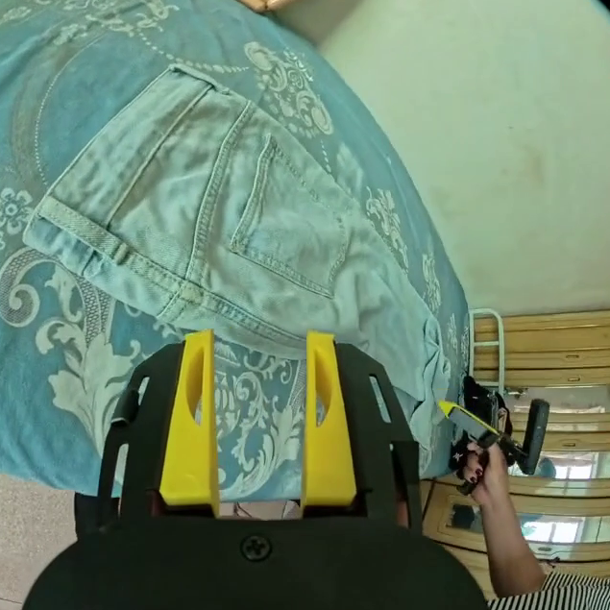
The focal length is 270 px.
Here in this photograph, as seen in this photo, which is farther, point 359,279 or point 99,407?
point 359,279

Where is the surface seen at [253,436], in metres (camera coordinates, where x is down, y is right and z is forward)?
(0.132, -0.050, 0.247)

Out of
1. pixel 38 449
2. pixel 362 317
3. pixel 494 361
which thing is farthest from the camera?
pixel 494 361

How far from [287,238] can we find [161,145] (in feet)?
0.549

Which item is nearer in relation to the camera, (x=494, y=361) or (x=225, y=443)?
(x=225, y=443)

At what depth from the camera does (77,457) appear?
12.7 cm

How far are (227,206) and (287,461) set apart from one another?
285 millimetres

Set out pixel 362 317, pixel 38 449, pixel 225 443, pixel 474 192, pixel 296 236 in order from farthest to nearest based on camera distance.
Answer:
pixel 474 192, pixel 362 317, pixel 296 236, pixel 225 443, pixel 38 449

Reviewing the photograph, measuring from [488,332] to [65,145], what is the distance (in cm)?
205.1

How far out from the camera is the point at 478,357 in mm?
1570

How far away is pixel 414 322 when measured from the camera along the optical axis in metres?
0.673

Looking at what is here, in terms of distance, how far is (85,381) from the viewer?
14.7 centimetres

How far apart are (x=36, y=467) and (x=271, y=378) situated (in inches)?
9.27

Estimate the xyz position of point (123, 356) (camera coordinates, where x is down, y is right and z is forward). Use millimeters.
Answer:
(37, -139, 174)

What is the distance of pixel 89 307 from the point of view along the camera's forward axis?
0.158m

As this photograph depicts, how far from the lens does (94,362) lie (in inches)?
6.10

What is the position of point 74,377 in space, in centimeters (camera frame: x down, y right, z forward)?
(4.6, -16.2, 14.0)

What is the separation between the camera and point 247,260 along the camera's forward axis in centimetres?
25.5

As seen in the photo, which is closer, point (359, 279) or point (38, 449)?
point (38, 449)

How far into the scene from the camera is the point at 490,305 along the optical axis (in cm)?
159.9

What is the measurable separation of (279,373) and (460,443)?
129.0cm

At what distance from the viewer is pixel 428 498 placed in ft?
4.633

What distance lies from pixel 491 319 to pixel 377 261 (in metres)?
1.566
